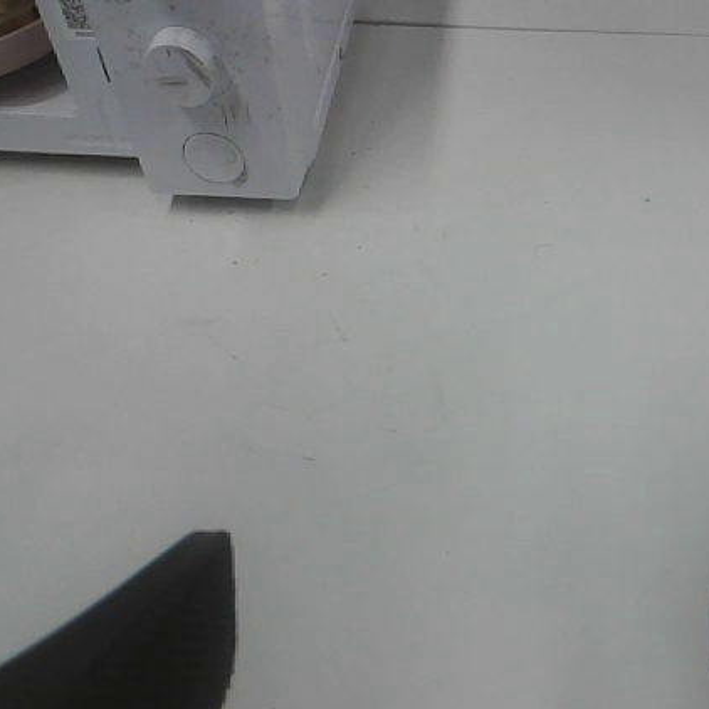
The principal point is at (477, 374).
Relative to the camera, where is the round button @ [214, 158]? Axes are x right, y down, z forward; units are m.
Answer:
-0.155, -0.125, 0.498
